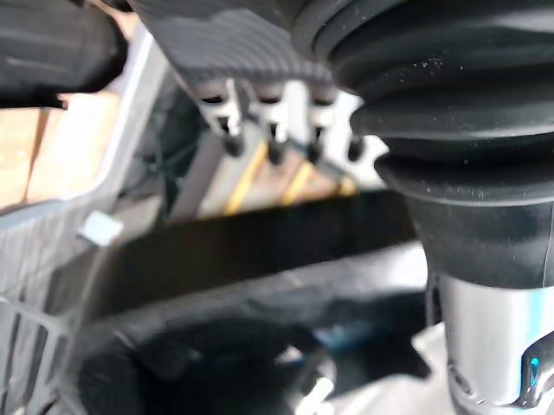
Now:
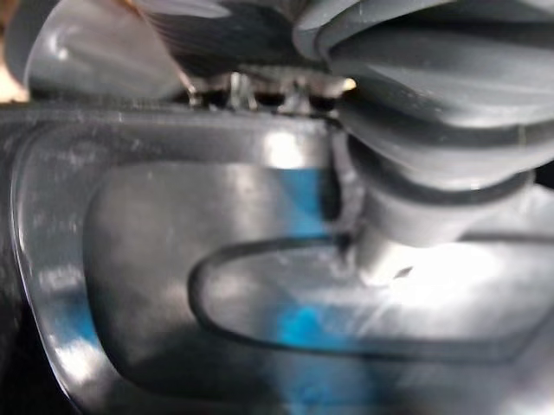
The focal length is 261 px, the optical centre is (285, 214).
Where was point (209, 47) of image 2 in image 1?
on the gripper
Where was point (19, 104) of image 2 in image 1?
out of view
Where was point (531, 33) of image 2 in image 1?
on the gripper
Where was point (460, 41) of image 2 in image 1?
on the gripper
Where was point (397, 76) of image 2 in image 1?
moved
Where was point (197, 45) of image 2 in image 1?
on the gripper
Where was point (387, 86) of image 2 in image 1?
on the gripper
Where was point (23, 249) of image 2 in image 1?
out of view
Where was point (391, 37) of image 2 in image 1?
on the gripper
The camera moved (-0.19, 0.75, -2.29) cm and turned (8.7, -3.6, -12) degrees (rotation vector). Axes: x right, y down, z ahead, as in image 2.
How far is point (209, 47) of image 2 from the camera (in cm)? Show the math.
Match in image 1: it moves with the camera, so can't triangulate
Depth by eye ≈ 7.0 cm
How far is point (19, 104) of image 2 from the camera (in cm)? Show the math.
Match in image 1: out of view, so can't triangulate
Depth by eye ≈ 8.1 cm
